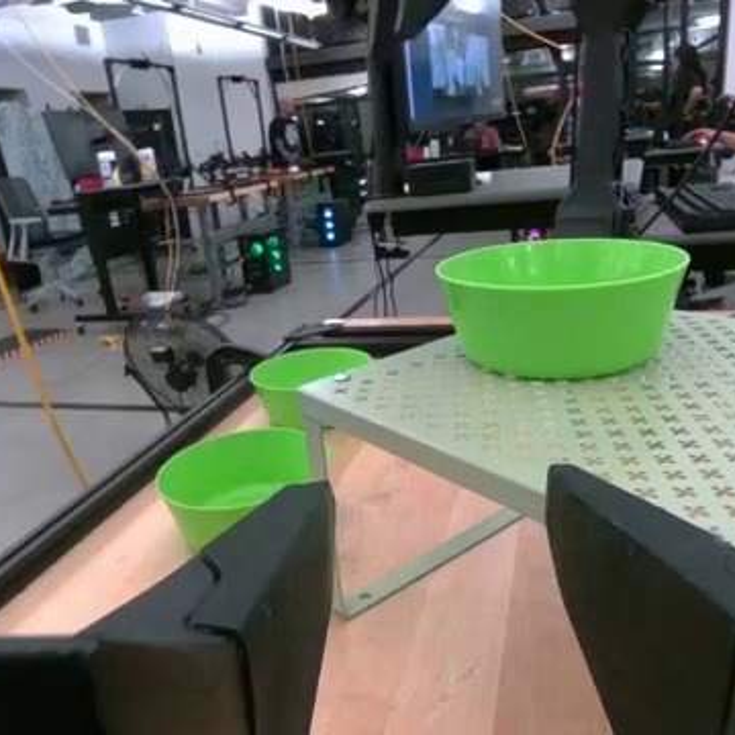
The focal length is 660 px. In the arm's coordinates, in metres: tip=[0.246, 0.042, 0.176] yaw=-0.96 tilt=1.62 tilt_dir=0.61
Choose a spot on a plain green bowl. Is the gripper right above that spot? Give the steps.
Plain green bowl: at (560, 303)
Where the gripper would land: (450, 729)
Offset right in the image: about 0.068 m
Offset up in the image: about 0.177 m
Image right, in the arm's axes = (cos(yaw), sin(yaw)) = (cos(-0.96), sin(-0.96)) = (0.574, -0.819)
Image up, in the arm's axes = (-sin(yaw), cos(yaw)) = (0.819, 0.574)
Move = offset right * image right + offset up * image up = 0.068 * (0.574, -0.819) + 0.177 * (0.819, 0.574) = (0.184, 0.046) m
New position = tip + move = (0.246, 0.042) + (0.184, 0.046) = (0.430, 0.088) m
Length of the move = sqrt(0.184^2 + 0.046^2) = 0.190 m
Lined up (within 0.02 m)? 0.190 >= 0.02, so no
